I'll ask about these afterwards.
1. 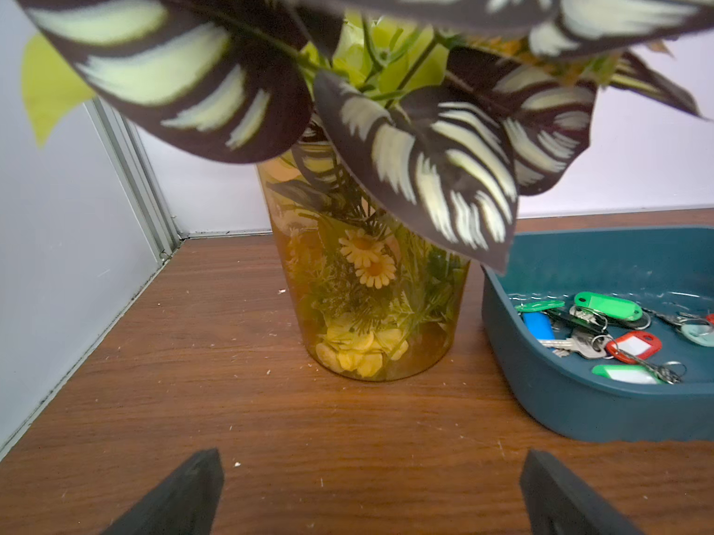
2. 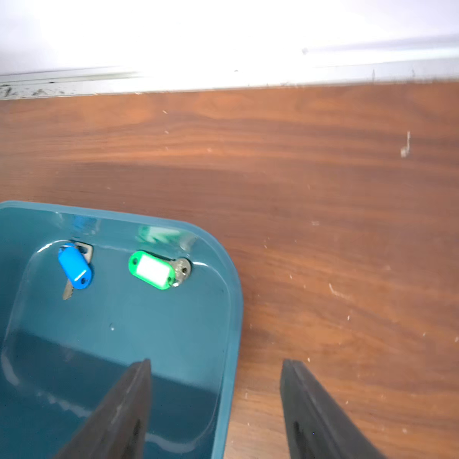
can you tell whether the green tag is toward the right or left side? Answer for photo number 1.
right
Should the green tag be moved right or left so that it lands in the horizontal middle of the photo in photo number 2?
right
